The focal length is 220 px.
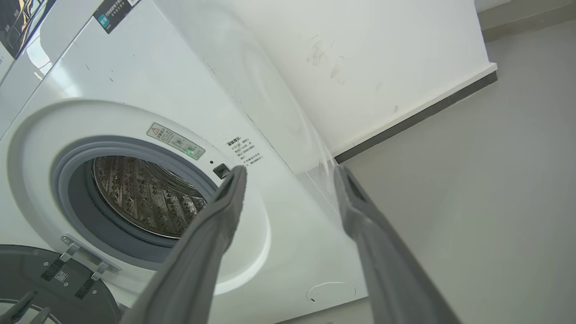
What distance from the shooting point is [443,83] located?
2.730 feet

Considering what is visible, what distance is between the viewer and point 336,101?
2.927ft

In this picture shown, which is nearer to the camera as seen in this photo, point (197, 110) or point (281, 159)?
point (197, 110)

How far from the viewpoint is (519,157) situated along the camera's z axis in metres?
0.573

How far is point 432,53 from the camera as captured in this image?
30.87 inches

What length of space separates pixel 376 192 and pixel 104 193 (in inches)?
31.25

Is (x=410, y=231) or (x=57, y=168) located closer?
(x=57, y=168)

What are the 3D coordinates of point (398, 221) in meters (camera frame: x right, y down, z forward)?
(0.331, 0.181, 0.652)

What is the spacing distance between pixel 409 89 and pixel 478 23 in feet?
0.967

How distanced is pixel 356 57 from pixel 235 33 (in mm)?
519

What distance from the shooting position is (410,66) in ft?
2.655

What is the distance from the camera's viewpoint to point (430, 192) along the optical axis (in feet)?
2.156

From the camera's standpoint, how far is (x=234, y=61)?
13.98 inches

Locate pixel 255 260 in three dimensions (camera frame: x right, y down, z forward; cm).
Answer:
(-6.5, 21.6, 47.2)

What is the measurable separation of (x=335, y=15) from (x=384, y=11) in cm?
16.1

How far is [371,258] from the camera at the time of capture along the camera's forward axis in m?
0.072

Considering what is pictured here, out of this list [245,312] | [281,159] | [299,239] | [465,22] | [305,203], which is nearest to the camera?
[281,159]

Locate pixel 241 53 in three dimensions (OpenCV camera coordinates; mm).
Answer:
(-85, -203, 421)

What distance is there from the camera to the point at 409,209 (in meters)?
0.660

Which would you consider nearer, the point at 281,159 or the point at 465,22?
the point at 281,159

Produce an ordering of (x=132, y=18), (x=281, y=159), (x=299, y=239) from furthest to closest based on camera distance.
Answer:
1. (x=299, y=239)
2. (x=281, y=159)
3. (x=132, y=18)

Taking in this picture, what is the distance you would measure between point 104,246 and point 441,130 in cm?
107.4

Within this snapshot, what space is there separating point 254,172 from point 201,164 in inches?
3.51
